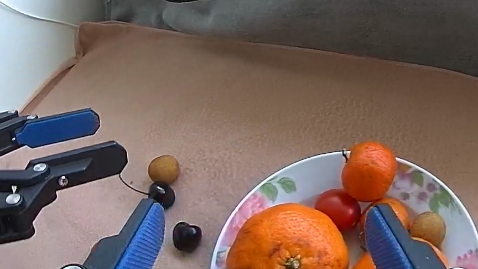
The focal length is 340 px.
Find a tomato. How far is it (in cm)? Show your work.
Pixel: (334, 202)
Opposite edges: (322, 192), (357, 223)
Size in pixels = √((357 − 322)² + (223 − 192)²) = 47 px
Real size ≈ 3.3 cm
Depth = focal length × real size / size in pixels = 340 × 3.3 / 47 = 23.9 cm
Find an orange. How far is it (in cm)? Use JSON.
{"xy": [287, 254], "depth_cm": 17.4}
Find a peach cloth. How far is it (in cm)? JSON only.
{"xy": [229, 119], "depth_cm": 34.0}
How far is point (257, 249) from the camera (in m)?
0.179
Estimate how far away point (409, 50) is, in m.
0.299
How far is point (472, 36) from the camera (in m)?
0.254
